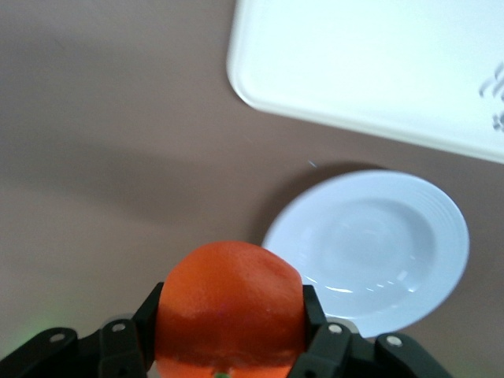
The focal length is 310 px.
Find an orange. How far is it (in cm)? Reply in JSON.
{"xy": [230, 318], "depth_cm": 11.5}
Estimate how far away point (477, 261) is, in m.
0.361
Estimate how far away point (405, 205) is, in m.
0.315
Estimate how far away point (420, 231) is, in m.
0.330
